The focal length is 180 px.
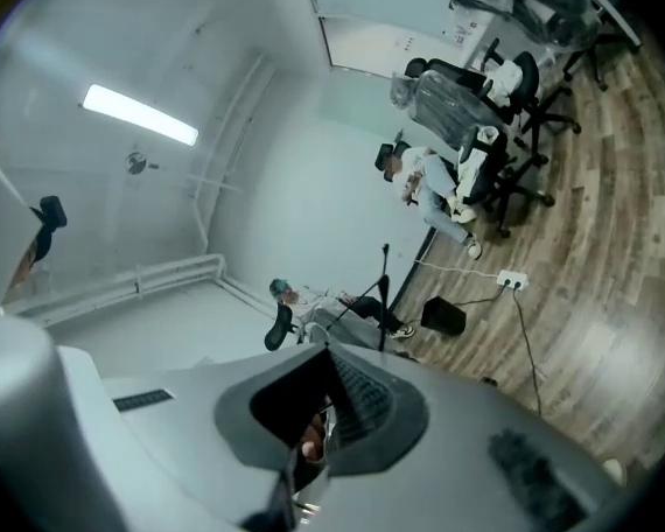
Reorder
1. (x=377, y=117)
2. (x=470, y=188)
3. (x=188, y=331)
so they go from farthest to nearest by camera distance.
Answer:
(x=377, y=117)
(x=188, y=331)
(x=470, y=188)

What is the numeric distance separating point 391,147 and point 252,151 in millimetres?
2144

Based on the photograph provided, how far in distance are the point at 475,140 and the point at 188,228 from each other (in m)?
3.591

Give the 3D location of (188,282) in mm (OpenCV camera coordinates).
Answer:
(-2034, 262, 2081)

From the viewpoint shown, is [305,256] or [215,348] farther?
[305,256]

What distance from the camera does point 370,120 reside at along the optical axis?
2051 millimetres

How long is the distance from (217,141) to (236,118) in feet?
1.643

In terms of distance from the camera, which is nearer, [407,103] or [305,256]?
[407,103]

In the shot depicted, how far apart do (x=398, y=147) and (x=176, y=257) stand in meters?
3.634

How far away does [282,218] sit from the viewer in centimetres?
255.7

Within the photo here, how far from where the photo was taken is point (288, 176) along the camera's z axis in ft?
7.918

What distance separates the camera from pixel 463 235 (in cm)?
131.7

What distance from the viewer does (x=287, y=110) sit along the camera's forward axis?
2166 millimetres

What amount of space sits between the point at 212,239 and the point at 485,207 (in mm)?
3889

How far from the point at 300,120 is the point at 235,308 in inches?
119.23

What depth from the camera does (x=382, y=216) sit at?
2.364 meters

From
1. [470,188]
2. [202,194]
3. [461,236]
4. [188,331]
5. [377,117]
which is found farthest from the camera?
[202,194]

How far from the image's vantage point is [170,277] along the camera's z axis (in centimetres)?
173.2

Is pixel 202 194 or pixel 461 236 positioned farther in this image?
pixel 202 194

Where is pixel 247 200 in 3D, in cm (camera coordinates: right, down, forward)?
(-137.0, -105.8, 256.9)

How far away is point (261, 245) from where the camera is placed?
8.818 feet

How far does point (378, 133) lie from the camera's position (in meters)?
2.089

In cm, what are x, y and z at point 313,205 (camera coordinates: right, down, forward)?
(-28.0, -87.3, 246.0)
